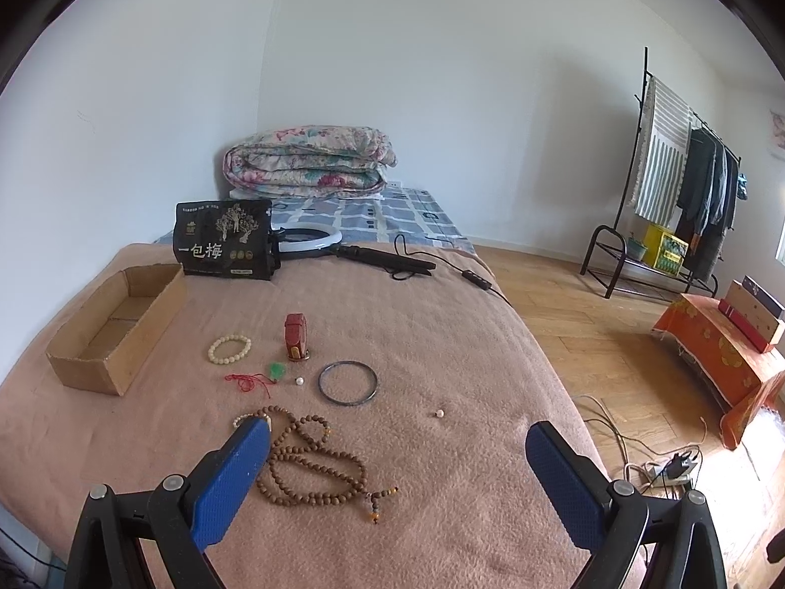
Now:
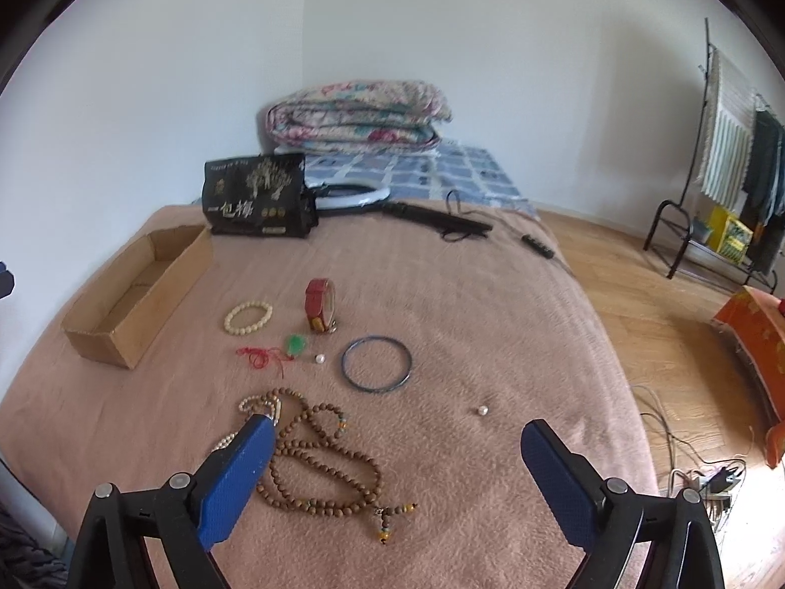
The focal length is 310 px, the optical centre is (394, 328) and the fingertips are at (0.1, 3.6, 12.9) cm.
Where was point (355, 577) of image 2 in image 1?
[357, 554]
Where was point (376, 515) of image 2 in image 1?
[367, 499]
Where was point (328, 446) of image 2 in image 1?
[317, 450]
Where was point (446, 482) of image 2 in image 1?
[418, 469]
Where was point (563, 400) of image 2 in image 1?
[506, 401]
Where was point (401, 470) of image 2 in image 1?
[380, 463]
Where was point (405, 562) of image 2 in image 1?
[396, 536]
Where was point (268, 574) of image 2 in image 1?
[280, 563]
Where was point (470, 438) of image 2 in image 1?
[433, 435]
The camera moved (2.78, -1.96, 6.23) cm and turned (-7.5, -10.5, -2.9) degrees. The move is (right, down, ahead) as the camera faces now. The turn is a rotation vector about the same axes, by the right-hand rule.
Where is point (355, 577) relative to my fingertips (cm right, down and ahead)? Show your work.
In image 1: (357, 554)
Lens distortion: too large to triangulate
Depth ~ 16.2 cm
Right of the camera ~ -2.7 cm
Down from the camera ~ 17.3 cm
From the fingertips = (right, down, depth) - fingertips = (-2.7, 17.3, 16.2) - (0.1, 3.6, 12.9) = (-2.8, 13.7, 3.3) cm
If I closed now, would that point be between the fingertips? no
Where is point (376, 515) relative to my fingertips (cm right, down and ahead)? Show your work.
In image 1: (367, 499)
Lens distortion: large, but it has little effect on this depth
With the camera's turn undone = (367, 499) rotated by (7.5, 10.5, 2.9) degrees = (417, 449)
Parallax in y = 449 - 515 = -66 px
Pixels from centre = 449 - 328 = 121 px
Depth = (focal length * move down - pixels from centre * move ahead) / parallax = (310 * (-1.96) - 121 * 6.23) / (-66) = (-607.6 - 753.83) / (-66) = -1361.43 / (-66) = 20.6 cm
Right of the camera ~ -1.3 cm
Down from the camera ~ 14.3 cm
From the fingertips = (right, down, depth) - fingertips = (-1.3, 14.3, 20.6) - (0.1, 3.6, 12.9) = (-1.4, 10.7, 7.7) cm
If I closed now, would that point be between the fingertips? no
